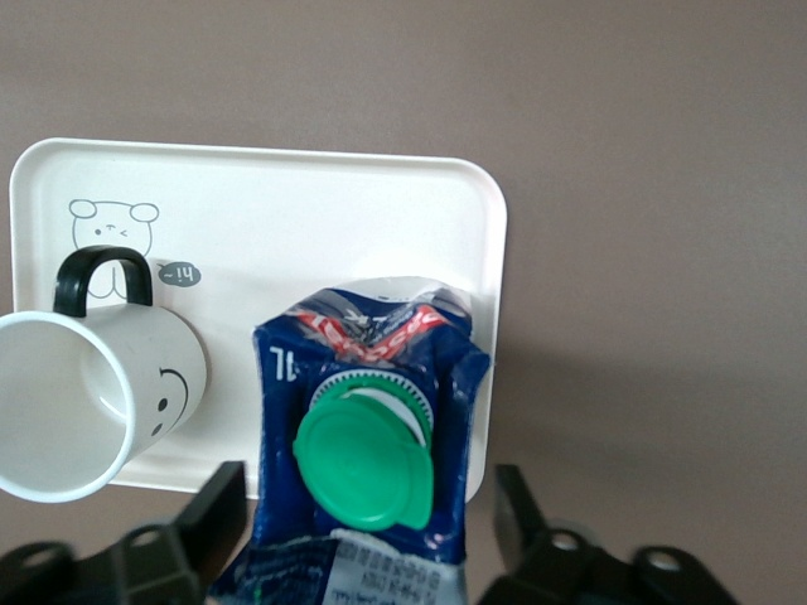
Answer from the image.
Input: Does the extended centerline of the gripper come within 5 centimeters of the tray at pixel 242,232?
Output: no
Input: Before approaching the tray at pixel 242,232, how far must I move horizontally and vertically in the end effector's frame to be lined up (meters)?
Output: left: 0.091 meters, up: 0.088 meters
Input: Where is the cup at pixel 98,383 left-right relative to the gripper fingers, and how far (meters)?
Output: left: 0.183 meters
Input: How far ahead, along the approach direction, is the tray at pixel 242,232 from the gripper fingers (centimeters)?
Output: 15.4 centimeters
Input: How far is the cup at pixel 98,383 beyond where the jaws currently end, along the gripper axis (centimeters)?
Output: 14.5 centimeters
